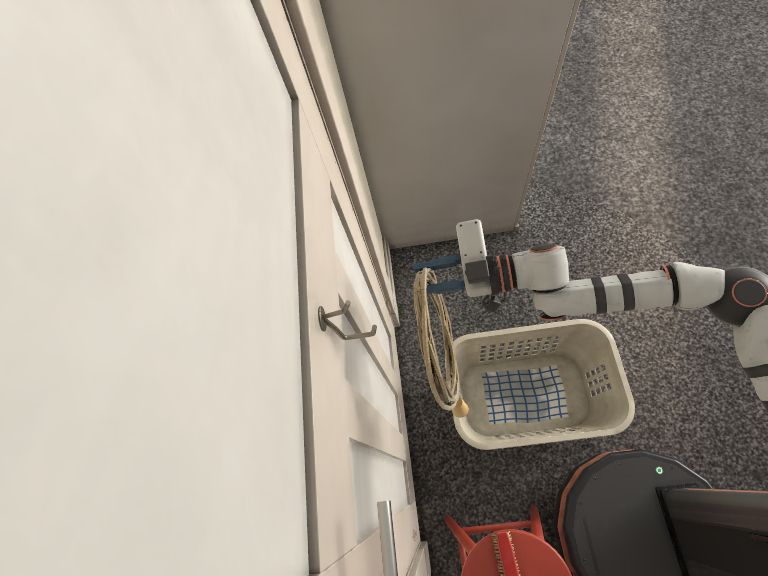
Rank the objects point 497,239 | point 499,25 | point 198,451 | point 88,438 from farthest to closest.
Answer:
point 497,239 > point 499,25 > point 198,451 > point 88,438

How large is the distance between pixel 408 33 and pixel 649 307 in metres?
0.829

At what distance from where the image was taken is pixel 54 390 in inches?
6.42

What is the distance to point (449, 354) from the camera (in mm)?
919

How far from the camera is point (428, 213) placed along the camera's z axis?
1.846 metres

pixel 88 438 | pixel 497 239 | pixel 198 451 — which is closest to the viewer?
pixel 88 438

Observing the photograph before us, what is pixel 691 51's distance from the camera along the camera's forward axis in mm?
2310

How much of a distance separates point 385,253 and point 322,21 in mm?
1041

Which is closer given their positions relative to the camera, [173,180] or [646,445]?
[173,180]

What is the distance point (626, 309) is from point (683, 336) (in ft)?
4.392

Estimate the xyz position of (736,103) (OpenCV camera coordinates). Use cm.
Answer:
(167.1, -87.4, 216.0)

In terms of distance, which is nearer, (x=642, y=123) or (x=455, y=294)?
(x=455, y=294)

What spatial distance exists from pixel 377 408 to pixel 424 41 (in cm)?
89.6

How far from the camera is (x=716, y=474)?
62.77 inches

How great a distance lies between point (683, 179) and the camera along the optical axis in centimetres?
204.3

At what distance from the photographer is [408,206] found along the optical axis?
5.850 feet

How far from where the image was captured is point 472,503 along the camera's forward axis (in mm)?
1655

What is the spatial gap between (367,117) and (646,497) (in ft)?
4.649

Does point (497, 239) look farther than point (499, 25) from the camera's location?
Yes

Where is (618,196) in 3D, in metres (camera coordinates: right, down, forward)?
(1.055, -0.412, 2.052)

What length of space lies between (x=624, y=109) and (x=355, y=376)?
2132mm

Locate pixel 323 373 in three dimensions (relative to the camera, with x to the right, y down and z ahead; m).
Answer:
(-0.070, 0.099, 0.530)

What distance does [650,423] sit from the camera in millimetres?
1682
